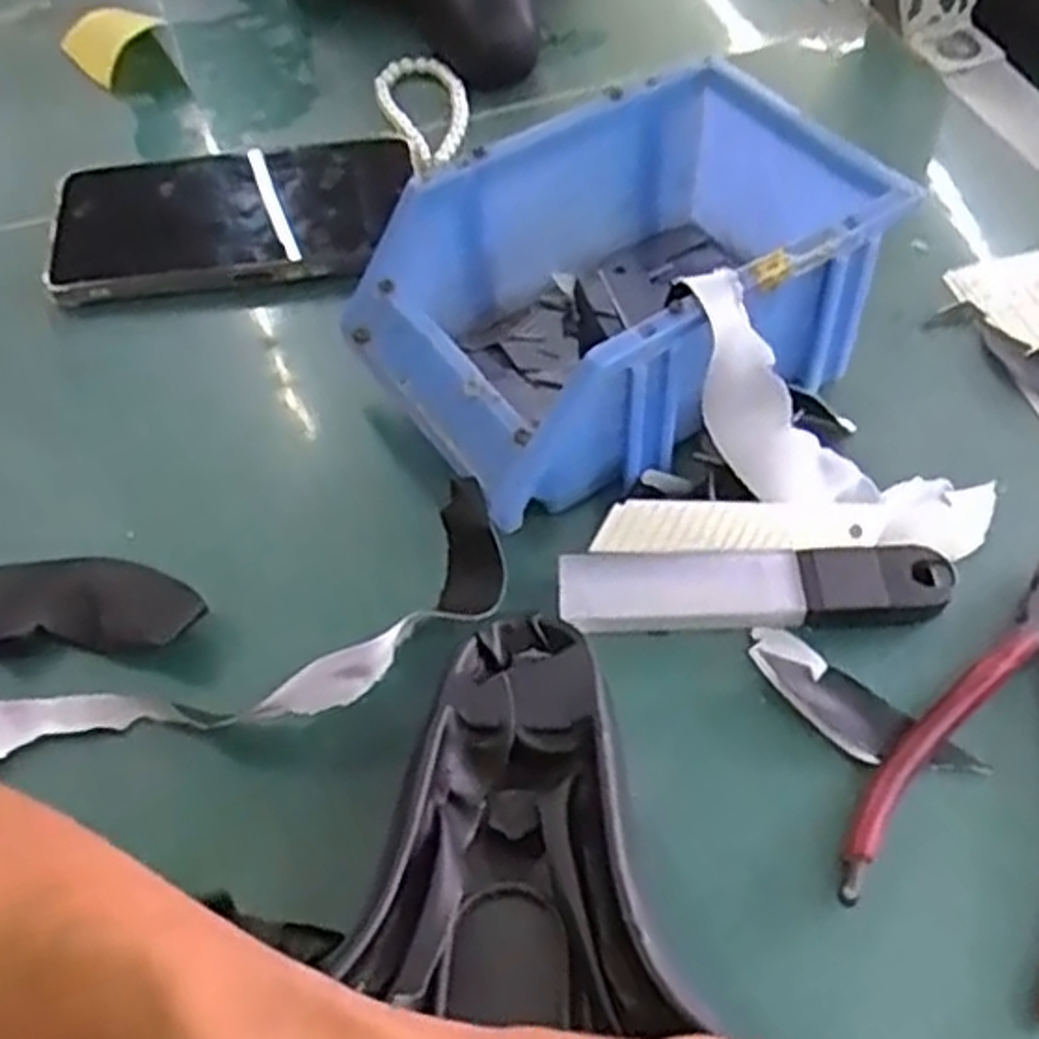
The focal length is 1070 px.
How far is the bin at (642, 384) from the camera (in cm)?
40.3
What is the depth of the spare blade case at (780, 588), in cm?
35.5
